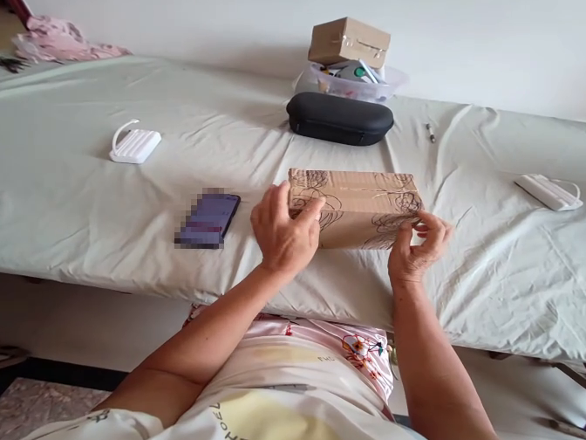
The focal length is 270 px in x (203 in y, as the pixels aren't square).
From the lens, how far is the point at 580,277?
0.51m

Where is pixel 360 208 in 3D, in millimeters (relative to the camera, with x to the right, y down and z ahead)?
(95, -20, 392)

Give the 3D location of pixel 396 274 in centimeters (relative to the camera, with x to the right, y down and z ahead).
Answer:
(15.2, 10.7, 39.5)

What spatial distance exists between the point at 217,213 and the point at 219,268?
0.15 metres

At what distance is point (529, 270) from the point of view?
1.652 ft

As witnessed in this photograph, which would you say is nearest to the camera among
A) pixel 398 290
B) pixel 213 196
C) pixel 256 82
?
pixel 398 290

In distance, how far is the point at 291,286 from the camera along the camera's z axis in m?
0.43

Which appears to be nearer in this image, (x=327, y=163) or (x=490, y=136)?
(x=327, y=163)

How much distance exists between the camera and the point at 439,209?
0.61 metres

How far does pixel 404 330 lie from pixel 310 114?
0.65 meters

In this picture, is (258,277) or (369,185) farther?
(369,185)

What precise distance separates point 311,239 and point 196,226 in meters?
0.25

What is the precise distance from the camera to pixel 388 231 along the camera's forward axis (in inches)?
17.13

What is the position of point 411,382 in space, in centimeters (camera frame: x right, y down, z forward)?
(15.1, 27.5, 32.8)

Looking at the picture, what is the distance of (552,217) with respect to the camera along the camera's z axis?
0.63 metres

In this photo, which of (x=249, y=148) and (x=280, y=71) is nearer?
(x=249, y=148)

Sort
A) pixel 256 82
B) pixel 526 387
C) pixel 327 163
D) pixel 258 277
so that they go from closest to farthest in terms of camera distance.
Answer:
pixel 258 277 < pixel 327 163 < pixel 526 387 < pixel 256 82

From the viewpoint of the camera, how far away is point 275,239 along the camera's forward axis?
35.0 cm

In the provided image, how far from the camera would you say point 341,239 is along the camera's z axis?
452 millimetres

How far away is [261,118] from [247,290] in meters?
0.78

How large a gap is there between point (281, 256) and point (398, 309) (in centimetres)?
20.3

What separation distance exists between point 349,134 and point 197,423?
30.69 inches

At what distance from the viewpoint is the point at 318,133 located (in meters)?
0.78
